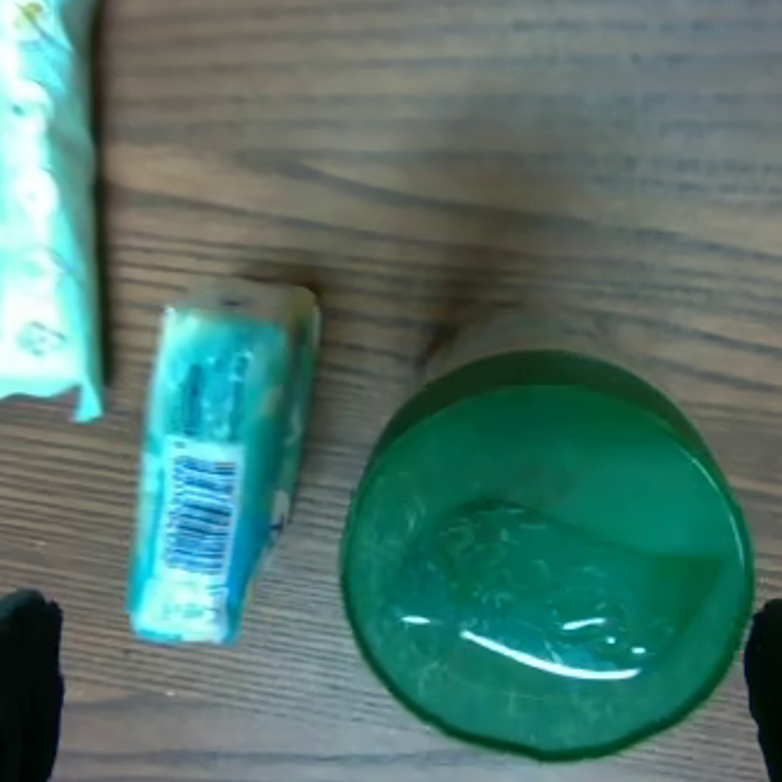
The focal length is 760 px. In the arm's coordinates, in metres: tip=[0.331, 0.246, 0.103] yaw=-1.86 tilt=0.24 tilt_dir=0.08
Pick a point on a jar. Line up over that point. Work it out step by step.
Jar: pixel (545, 553)
Where the gripper would land: (437, 543)
Error right in the image ≈ 0.017 m
Error up in the image ≈ 0.000 m
Image right, in the arm's axes = (cos(yaw), sin(yaw)) = (cos(-1.86), sin(-1.86)) = (-0.285, -0.958)
Image up, in the arm's axes = (-sin(yaw), cos(yaw)) = (0.958, -0.285)
Move = error right · image right + error up · image up = 0.017 · (-0.285, -0.958) + 0.000 · (0.958, -0.285) = (-0.005, -0.016) m
Target = tip + move = (0.331, 0.246) + (-0.005, -0.016) = (0.326, 0.230) m
Length of the move = √((-0.005)² + (-0.016)²) = 0.017 m
Already lined up (within 0.02 m)? 0.017 < 0.02, so yes
